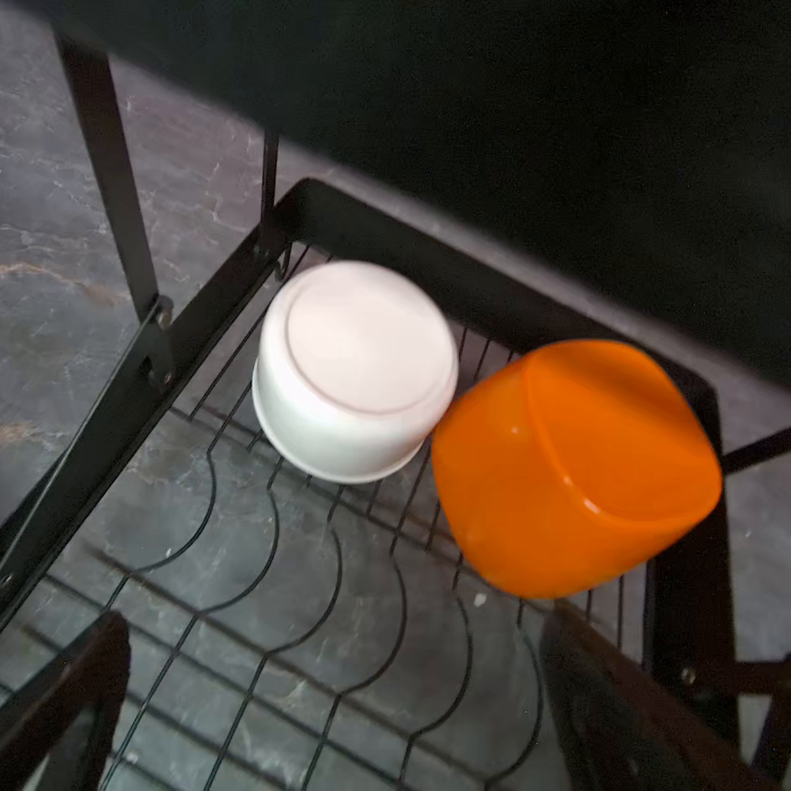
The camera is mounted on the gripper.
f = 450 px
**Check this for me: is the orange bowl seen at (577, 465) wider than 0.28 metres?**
nope

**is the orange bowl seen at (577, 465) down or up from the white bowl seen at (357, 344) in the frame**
down

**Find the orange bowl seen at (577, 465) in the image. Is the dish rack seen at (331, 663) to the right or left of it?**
left

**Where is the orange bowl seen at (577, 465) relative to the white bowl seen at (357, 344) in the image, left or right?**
right

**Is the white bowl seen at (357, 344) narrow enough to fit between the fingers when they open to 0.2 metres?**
yep

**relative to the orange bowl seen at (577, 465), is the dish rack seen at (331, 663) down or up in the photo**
down

